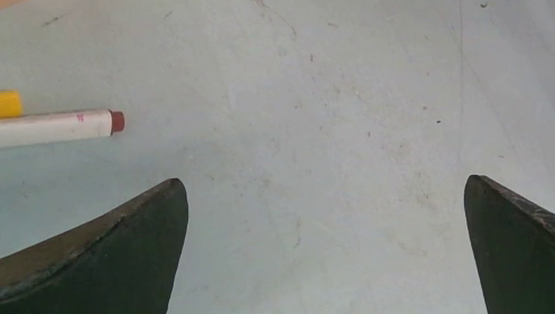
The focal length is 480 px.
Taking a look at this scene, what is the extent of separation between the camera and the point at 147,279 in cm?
12.2

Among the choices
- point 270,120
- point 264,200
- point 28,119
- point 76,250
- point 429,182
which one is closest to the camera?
point 76,250

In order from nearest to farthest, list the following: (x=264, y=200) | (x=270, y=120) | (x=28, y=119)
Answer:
1. (x=28, y=119)
2. (x=264, y=200)
3. (x=270, y=120)

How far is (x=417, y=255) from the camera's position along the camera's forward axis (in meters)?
0.290

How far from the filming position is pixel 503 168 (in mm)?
353

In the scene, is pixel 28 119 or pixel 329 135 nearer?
pixel 28 119

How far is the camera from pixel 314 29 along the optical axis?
12.78 inches

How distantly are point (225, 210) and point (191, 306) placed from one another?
0.049m

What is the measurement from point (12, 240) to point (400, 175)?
213 millimetres

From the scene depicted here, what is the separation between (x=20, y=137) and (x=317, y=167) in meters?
0.150

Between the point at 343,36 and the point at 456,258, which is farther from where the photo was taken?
the point at 343,36

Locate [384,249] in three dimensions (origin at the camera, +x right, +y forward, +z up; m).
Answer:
(0.063, 0.282, -0.054)

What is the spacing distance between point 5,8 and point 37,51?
27mm

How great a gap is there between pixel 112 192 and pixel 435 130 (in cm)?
22.0

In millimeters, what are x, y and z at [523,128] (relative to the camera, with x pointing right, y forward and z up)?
(206, 382, 24)

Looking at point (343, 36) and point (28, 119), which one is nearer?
point (28, 119)

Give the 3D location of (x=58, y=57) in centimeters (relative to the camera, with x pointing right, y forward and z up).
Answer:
(-10.6, 24.6, 4.9)

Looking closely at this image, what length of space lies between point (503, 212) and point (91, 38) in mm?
222

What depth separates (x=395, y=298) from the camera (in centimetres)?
27.2

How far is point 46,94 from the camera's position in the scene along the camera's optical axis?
9.35 inches

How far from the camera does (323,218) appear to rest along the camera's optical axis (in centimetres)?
27.3

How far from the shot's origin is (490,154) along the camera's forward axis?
1.159 ft

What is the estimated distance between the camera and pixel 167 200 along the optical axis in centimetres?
13.7
